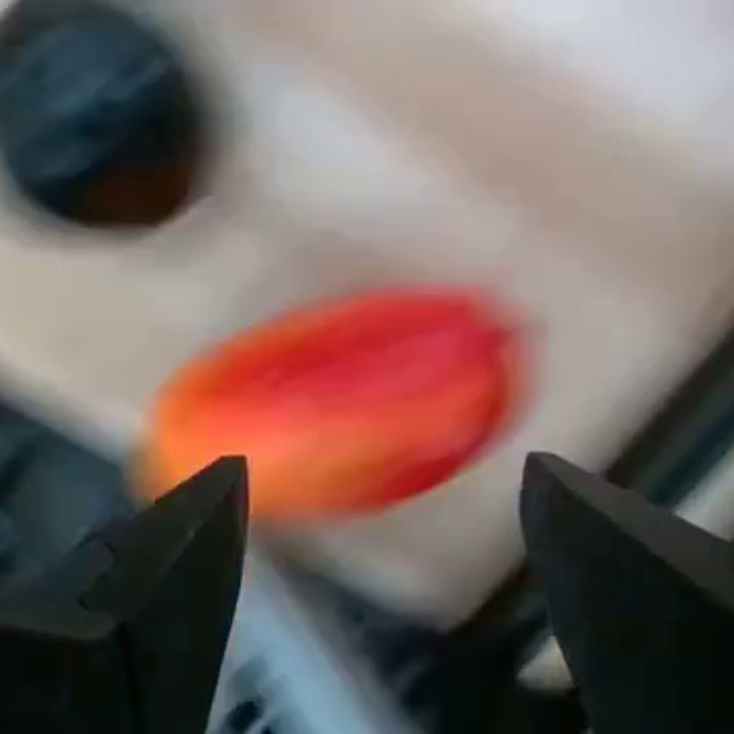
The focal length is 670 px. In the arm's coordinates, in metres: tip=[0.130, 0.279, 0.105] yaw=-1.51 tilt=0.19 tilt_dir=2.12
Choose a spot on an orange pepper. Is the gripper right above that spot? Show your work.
Orange pepper: at (339, 398)
Where the gripper would land: (416, 323)
Error right in the image: about -0.017 m
Error up in the image: about -0.015 m
Image right, in the arm's axes = (cos(yaw), sin(yaw)) = (cos(-1.51), sin(-1.51)) = (0.061, -0.998)
Image up, in the arm's axes = (-sin(yaw), cos(yaw)) = (0.998, 0.061)
Move = error right * image right + error up * image up = -0.017 * (0.061, -0.998) + (-0.015) * (0.998, 0.061) = (-0.016, 0.016) m
New position = tip + move = (0.130, 0.279) + (-0.016, 0.016) = (0.114, 0.295) m
Distance to move = sqrt((-0.016)^2 + 0.016^2) = 0.023 m
Lined up (within 0.02 m)? 0.023 >= 0.02, so no
